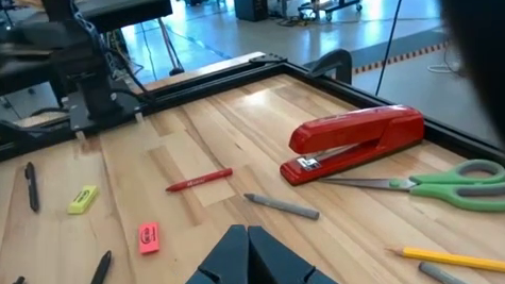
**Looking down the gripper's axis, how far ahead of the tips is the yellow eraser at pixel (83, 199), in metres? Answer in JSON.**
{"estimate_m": 0.309}

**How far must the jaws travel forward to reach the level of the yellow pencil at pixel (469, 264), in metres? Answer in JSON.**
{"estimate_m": 0.141}

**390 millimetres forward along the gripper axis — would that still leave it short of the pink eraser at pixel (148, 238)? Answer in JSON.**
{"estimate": false}

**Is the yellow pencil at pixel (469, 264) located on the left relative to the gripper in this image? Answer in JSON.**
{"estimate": false}

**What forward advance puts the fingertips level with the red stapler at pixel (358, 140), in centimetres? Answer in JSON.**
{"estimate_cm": 29.4}

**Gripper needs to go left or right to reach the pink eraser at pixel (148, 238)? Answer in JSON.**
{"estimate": "left"}

